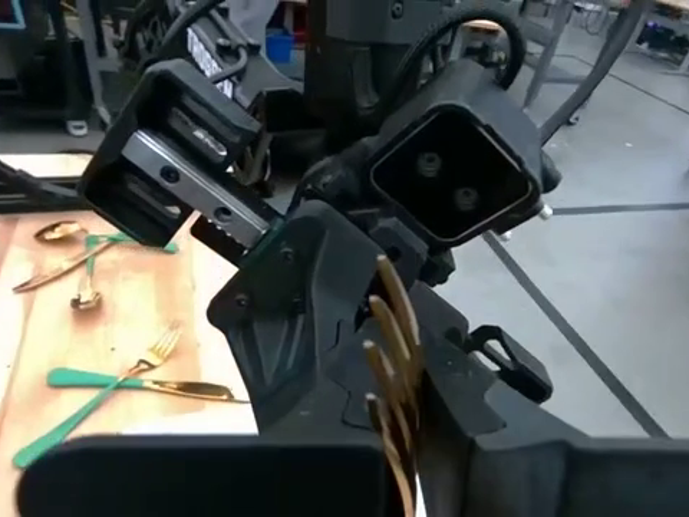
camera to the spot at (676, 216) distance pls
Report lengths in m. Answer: 2.953 m
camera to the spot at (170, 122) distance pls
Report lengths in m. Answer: 0.156 m
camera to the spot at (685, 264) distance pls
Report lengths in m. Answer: 2.501 m
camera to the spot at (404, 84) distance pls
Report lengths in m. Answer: 0.205 m
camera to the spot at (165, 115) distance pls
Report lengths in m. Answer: 0.154 m
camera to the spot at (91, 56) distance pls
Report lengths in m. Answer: 2.520 m
